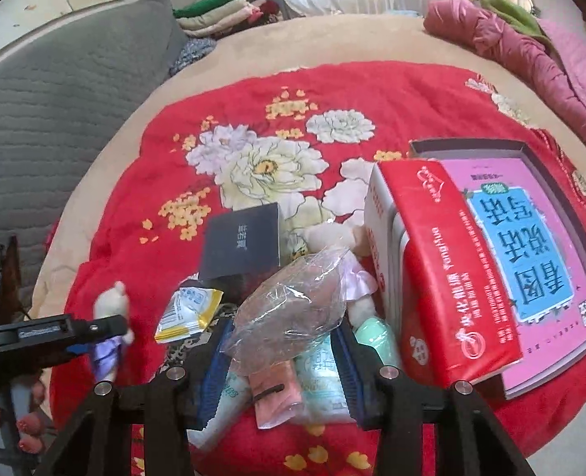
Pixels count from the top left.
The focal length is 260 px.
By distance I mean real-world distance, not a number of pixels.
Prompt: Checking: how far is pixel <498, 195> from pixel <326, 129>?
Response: Measured point to point, pixel <498, 195> and pixel <326, 129> are 0.276 meters apart.

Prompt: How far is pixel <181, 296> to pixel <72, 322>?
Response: The Euclidean distance from pixel <181, 296> to pixel <72, 322> measures 0.097 meters.

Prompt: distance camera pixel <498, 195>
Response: The camera sees pixel <498, 195> at a depth of 0.250 meters.

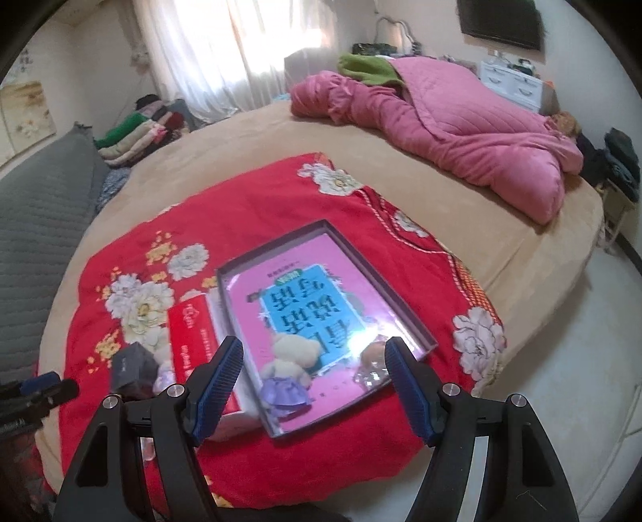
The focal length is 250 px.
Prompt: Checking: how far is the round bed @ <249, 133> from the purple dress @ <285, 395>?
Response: Measured point to point, the round bed @ <249, 133> and the purple dress @ <285, 395> are 1.185 meters apart.

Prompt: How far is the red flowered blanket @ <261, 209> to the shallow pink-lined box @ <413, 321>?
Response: The Euclidean distance from the red flowered blanket @ <261, 209> to the shallow pink-lined box @ <413, 321> measures 0.420 meters.

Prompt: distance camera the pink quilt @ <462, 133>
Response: The camera sees the pink quilt @ <462, 133> at a depth of 0.516 meters.

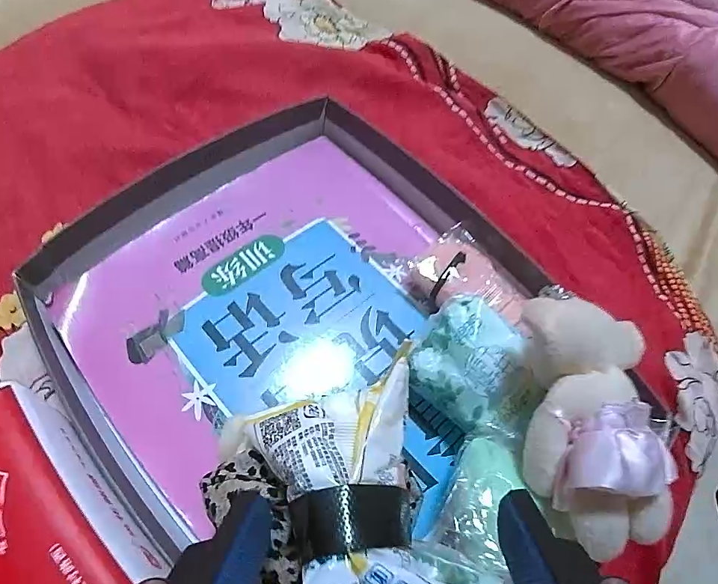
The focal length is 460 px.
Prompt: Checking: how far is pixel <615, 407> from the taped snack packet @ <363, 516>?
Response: Measured point to point, pixel <615, 407> and the taped snack packet @ <363, 516> are 0.099 meters apart.

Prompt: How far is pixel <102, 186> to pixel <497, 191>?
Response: The Euclidean distance from pixel <102, 186> to pixel <497, 191> measures 0.267 meters.

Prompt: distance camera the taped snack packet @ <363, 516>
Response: The camera sees the taped snack packet @ <363, 516> at a depth of 0.116 meters.

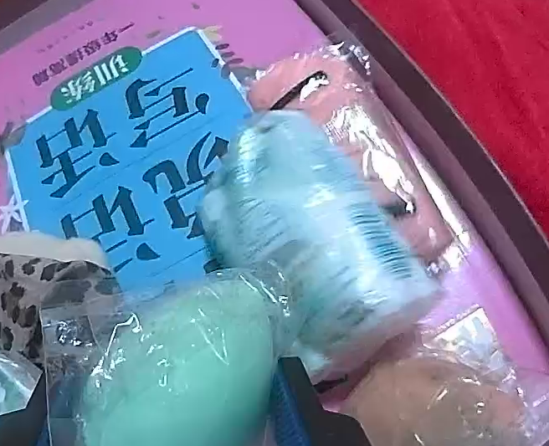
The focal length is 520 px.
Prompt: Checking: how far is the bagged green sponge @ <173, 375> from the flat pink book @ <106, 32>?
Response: Measured point to point, the bagged green sponge @ <173, 375> and the flat pink book @ <106, 32> are 0.209 meters apart.

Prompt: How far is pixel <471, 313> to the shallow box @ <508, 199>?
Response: The Euclidean distance from pixel <471, 313> to the shallow box @ <508, 199> measures 0.042 meters.

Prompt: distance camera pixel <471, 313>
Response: The camera sees pixel <471, 313> at a depth of 0.172 meters.

